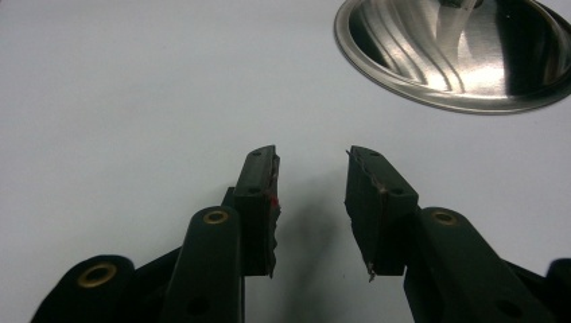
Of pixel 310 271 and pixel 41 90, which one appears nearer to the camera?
pixel 310 271

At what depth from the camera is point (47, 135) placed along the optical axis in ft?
0.489

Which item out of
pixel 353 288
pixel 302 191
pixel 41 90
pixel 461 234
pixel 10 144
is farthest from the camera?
pixel 41 90

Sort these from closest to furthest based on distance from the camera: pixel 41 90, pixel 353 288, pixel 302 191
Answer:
pixel 353 288
pixel 302 191
pixel 41 90

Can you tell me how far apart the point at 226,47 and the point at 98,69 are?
80 millimetres

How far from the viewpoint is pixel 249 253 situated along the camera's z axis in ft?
0.233

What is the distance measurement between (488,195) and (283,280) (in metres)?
0.091

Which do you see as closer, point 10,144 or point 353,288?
point 353,288

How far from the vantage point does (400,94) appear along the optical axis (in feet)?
0.506

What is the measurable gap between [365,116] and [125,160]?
119mm

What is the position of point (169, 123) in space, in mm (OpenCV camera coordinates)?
(-60, -20, 150)

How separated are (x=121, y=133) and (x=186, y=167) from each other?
0.043 meters

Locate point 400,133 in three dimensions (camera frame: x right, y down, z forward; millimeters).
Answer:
(55, -13, 141)

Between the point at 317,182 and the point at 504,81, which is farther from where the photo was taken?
the point at 504,81

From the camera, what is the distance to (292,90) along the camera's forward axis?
161 millimetres

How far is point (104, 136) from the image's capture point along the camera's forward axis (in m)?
0.147

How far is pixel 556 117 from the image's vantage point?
0.470ft

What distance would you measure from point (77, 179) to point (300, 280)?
0.110 metres

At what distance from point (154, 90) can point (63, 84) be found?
0.188ft

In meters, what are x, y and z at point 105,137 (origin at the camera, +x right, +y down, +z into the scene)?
(-0.091, -0.012, 0.146)

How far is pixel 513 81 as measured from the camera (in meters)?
0.155

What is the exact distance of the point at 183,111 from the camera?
155 millimetres

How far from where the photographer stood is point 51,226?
120 millimetres
